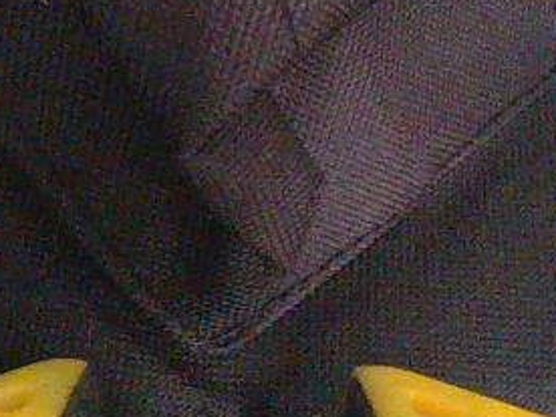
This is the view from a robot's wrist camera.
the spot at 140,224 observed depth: 104 mm
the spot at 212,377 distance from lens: 112 mm
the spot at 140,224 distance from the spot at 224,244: 12 mm
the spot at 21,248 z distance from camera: 100 mm
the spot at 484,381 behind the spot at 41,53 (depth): 31 mm
